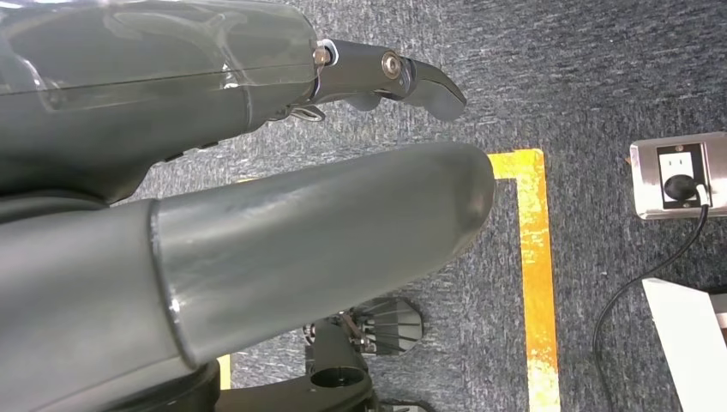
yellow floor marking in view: true
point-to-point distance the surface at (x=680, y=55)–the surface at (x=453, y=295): 530 millimeters
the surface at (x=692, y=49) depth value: 577 millimeters
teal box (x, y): not in frame
